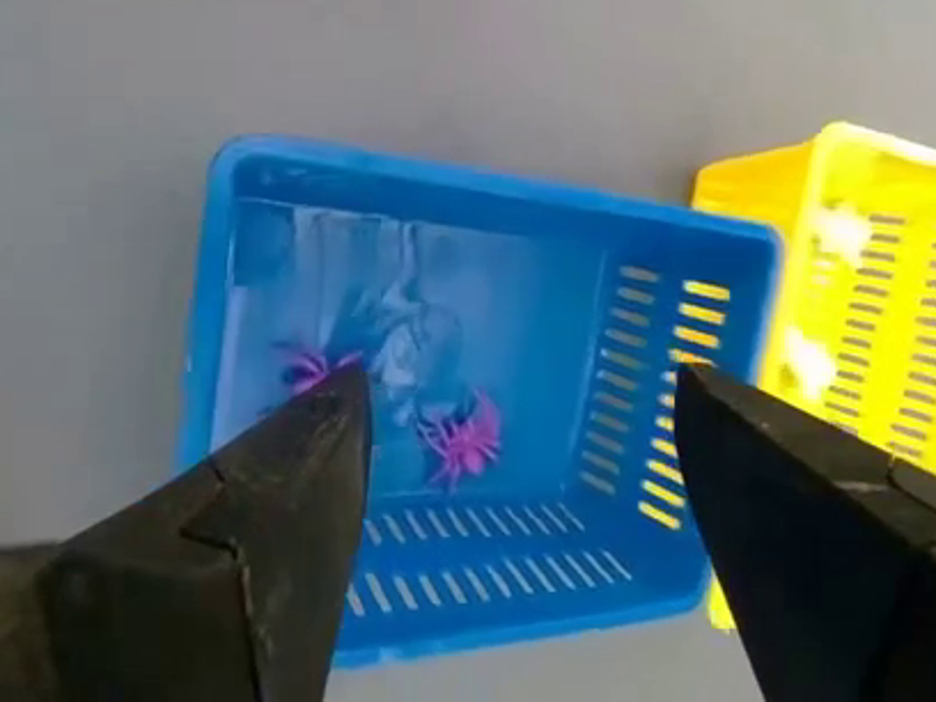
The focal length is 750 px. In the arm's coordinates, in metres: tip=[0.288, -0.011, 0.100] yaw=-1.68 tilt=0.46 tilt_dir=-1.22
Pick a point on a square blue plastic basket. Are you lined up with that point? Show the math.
Square blue plastic basket: pixel (411, 313)
Going straight down, the gripper lands at: (329, 295)
Error right in the picture ≈ 0.024 m
Error up in the picture ≈ -0.006 m
Picture right, in the arm's axes = (cos(yaw), sin(yaw)) = (cos(-1.68), sin(-1.68)) = (-0.109, -0.994)
Picture up, in the arm's axes = (-sin(yaw), cos(yaw)) = (0.994, -0.109)
Move = error right * picture right + error up * picture up = 0.024 * (-0.109, -0.994) + (-0.006) * (0.994, -0.109) = (-0.009, -0.023) m
Target = tip + move = (0.288, -0.011) + (-0.009, -0.023) = (0.279, -0.034) m
Distance to move = sqrt((-0.009)^2 + (-0.023)^2) = 0.025 m
Lined up (within 0.02 m)? 0.025 >= 0.02, so no
